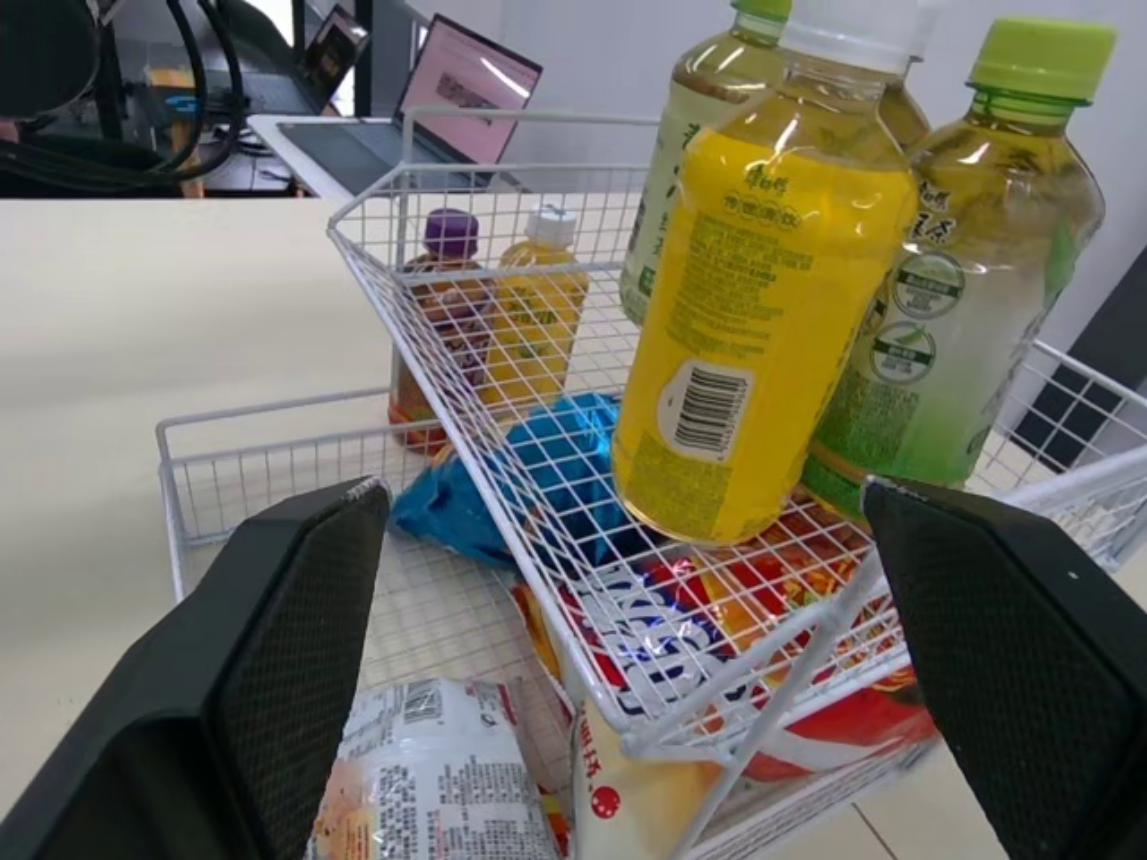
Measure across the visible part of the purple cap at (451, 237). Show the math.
Physical size ≈ 2.2 cm
Edges: (449, 257), (454, 211)
Size in the image = sqrt((454 - 449)^2 + (257 - 211)^2) = 46 px
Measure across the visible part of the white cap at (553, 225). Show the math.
Physical size ≈ 2.8 cm
Edges: (530, 219), (576, 231)
Size in the image = sqrt((576 - 530)^2 + (231 - 219)^2) = 48 px
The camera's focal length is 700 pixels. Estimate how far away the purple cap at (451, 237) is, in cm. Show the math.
Depth = focal length * physical size / size in the image = 700 * 2.2 / 46 = 33.5 cm
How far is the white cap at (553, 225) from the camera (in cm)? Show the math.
Depth = focal length * physical size / size in the image = 700 * 2.8 / 48 = 40.8 cm
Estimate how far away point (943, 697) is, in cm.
8.0
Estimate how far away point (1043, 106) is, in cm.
17.3
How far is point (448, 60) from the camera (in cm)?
119.7
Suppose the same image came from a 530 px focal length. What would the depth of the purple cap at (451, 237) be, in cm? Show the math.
Depth = focal length * physical size / size in the image = 530 * 2.2 / 46 = 25.3 cm
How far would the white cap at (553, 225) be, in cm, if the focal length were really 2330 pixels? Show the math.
Depth = focal length * physical size / size in the image = 2330 * 2.8 / 48 = 135.9 cm
